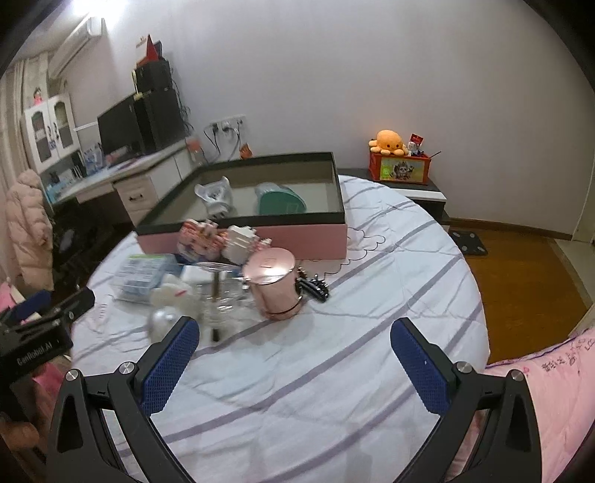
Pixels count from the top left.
I want to know how far point (446,239) is from the rose-gold mug at (275,284). No need to be exact. Just about 242 mm.
For the log: distance between point (337,129) and point (272,337)? No need to be exact. About 1317 mm, straight-line.
Depth estimate for the rose-gold mug at (275,284), please. No need to be exact. Estimated at 180 mm.
